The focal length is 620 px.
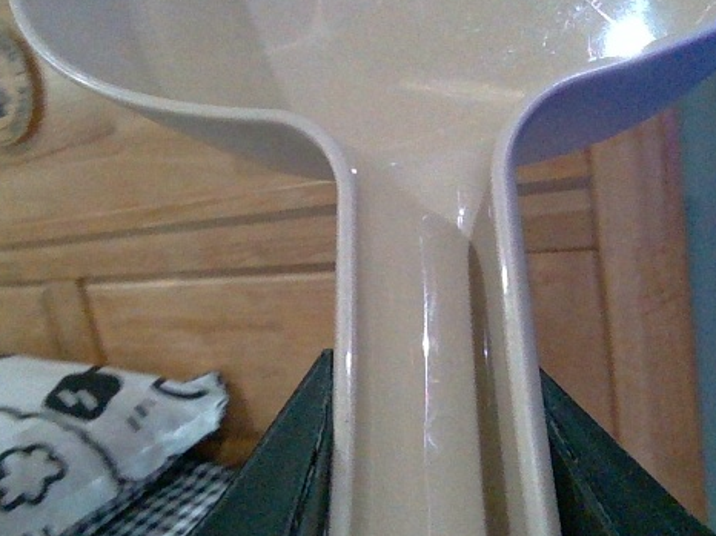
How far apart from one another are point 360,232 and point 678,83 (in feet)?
0.200

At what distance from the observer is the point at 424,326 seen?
10.1 centimetres

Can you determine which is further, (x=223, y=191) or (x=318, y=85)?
(x=223, y=191)

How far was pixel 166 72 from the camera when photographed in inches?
7.57

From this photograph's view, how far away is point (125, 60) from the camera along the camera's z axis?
184 millimetres

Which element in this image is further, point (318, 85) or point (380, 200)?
point (318, 85)

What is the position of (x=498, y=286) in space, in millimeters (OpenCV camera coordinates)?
(21, 3, 90)

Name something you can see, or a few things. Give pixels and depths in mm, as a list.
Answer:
- beige dustpan [417, 20]: 179 mm

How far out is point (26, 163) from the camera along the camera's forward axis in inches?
28.16

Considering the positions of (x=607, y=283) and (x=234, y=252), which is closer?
(x=607, y=283)

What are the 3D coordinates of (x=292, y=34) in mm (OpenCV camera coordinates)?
(-21, -74, 192)

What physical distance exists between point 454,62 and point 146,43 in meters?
0.099

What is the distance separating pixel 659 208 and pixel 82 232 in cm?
59.6

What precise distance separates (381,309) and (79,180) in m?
0.668

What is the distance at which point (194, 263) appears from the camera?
25.13 inches

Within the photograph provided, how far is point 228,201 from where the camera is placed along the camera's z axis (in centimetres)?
59.6

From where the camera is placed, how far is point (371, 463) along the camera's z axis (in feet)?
0.288

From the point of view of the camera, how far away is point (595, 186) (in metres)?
0.431
